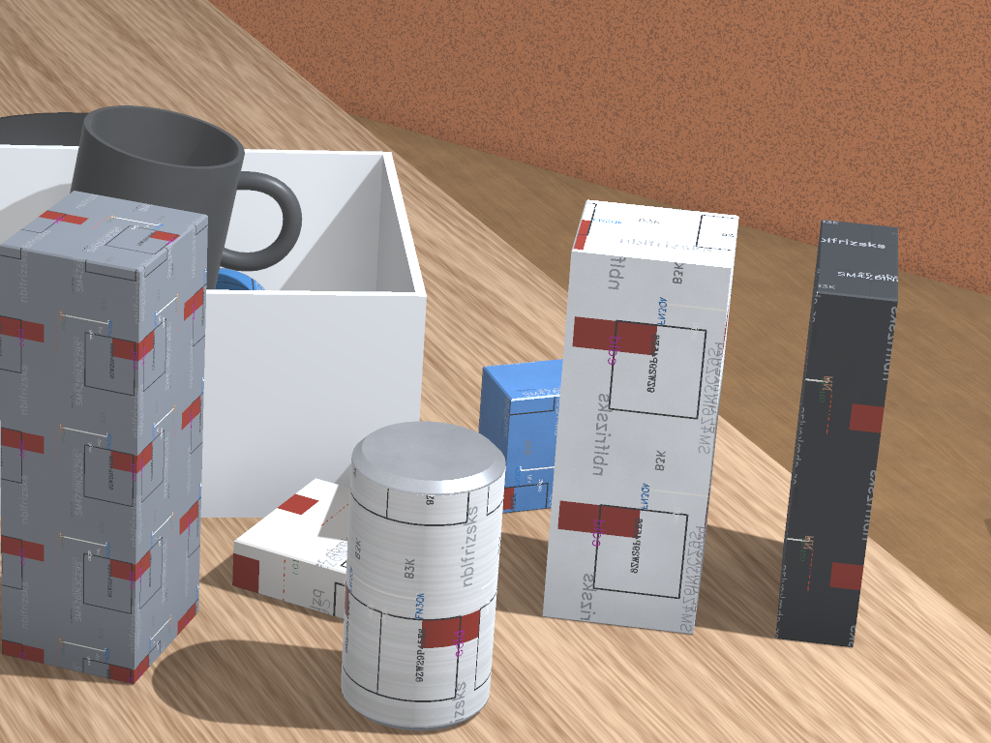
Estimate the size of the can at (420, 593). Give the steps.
True size ≈ 13.4 cm
Opposite edges: (412, 730), (431, 422)
Size in the image = √((431 - 412)² + (730 - 422)²) = 309 px
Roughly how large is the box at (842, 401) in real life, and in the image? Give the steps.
True size ≈ 19.7 cm
Opposite edges: (815, 643), (863, 224)
Size in the image = √((863 - 815)² + (643 - 224)²) = 422 px
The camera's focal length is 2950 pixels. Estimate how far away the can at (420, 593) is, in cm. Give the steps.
Depth = focal length · true size / size in the image = 2950 · 13.4 / 309 = 127.9 cm
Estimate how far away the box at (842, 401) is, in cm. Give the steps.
Depth = focal length · true size / size in the image = 2950 · 19.7 / 422 = 137.7 cm
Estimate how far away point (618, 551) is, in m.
1.365
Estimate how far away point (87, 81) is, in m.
2.037
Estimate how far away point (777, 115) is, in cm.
412.1
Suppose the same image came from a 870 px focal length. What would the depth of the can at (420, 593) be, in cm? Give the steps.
Depth = focal length · true size / size in the image = 870 · 13.4 / 309 = 37.7 cm
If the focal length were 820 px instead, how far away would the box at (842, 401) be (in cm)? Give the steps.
Depth = focal length · true size / size in the image = 820 · 19.7 / 422 = 38.3 cm
